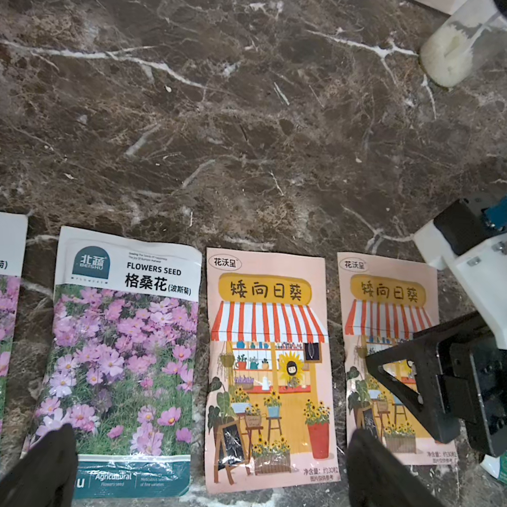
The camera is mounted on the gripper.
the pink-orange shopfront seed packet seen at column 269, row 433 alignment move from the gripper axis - Right: 50 mm / down: 147 mm
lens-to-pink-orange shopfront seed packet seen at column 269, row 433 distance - 266 mm
